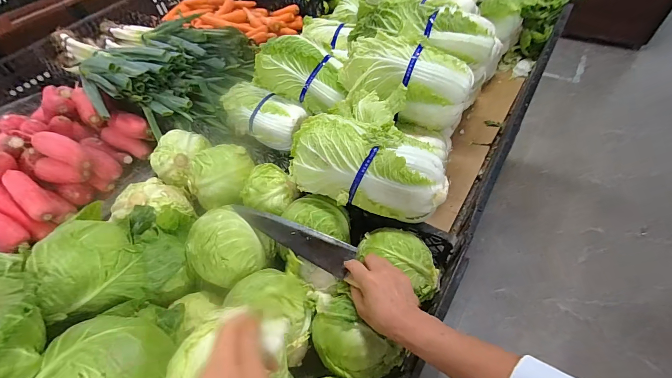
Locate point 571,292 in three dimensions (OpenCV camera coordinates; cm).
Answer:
(105.3, 46.0, 141.3)

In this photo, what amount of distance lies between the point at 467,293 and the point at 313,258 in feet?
3.912

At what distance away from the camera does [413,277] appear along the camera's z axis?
1.708 ft

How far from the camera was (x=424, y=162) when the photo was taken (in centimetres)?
54.9

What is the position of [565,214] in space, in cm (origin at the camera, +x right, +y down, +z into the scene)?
(103.1, 11.4, 142.2)

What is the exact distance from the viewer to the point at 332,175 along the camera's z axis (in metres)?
0.571

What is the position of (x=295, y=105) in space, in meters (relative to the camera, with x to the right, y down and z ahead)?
(-0.106, -0.217, 0.818)

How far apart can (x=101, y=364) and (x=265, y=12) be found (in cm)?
142.9

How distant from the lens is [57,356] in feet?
1.254

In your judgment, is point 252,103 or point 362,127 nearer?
point 362,127

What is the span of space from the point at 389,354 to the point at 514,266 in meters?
1.252

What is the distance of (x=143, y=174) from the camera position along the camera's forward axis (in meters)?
0.877

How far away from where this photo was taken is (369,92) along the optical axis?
680 mm

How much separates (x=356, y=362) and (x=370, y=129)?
37.9cm

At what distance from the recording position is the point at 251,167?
70.9cm

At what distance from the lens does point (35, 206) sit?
760mm

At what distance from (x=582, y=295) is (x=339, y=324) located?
1.442 m

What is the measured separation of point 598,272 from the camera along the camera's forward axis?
53.79 inches

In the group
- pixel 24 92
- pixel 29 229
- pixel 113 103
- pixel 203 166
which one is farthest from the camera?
pixel 24 92

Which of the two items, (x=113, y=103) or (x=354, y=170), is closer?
(x=354, y=170)

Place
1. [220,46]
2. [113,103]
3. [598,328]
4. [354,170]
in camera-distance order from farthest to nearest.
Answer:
1. [598,328]
2. [220,46]
3. [113,103]
4. [354,170]

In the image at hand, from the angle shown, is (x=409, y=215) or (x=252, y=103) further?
(x=252, y=103)

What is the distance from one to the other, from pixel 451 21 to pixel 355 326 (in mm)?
686
